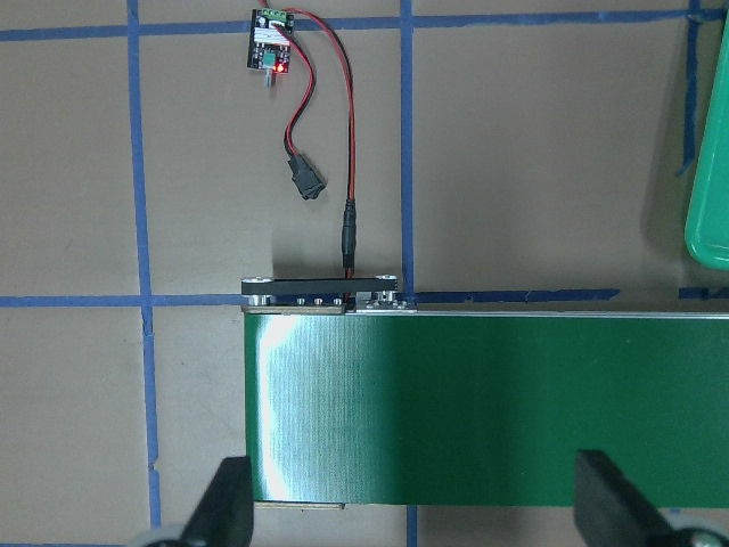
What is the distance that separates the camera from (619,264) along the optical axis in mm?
462

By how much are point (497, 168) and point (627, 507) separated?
377 millimetres

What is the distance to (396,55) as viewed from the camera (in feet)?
1.492

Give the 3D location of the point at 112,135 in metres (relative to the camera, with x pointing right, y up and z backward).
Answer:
(-0.227, 0.125, -0.469)

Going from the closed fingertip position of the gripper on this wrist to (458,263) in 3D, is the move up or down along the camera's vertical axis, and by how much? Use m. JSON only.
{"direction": "up", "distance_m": 0.068}

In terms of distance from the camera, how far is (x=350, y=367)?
0.405 m

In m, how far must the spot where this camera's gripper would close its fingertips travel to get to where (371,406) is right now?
0.250

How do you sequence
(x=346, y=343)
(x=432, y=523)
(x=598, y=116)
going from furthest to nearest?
(x=432, y=523)
(x=598, y=116)
(x=346, y=343)

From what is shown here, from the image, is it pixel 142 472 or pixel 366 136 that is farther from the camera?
pixel 142 472

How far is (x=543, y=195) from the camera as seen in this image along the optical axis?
0.460 metres

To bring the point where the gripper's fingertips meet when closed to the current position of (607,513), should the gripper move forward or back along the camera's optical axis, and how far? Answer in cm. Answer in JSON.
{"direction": "back", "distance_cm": 3.6}

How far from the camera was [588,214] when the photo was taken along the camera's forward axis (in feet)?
1.509

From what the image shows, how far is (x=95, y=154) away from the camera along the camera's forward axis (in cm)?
47.1

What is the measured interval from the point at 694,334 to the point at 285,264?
1.086 ft

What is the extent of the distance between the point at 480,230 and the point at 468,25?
0.574 feet

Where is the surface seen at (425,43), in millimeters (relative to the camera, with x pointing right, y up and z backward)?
(50, 199, -453)

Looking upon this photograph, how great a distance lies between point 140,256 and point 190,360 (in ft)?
0.341

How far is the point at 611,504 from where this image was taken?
0.122 metres

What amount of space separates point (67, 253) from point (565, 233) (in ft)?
1.461

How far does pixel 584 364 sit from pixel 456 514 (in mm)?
193

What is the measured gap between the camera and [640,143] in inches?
17.86

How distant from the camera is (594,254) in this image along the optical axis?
0.462m

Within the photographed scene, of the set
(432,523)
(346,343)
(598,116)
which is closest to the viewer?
(346,343)

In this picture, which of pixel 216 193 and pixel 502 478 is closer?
pixel 502 478

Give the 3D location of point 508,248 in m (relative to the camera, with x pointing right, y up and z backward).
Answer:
(0.124, 0.023, -0.464)

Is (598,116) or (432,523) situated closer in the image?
(598,116)

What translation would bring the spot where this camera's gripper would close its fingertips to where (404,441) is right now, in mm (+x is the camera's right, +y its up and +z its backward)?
(16, -70, -246)
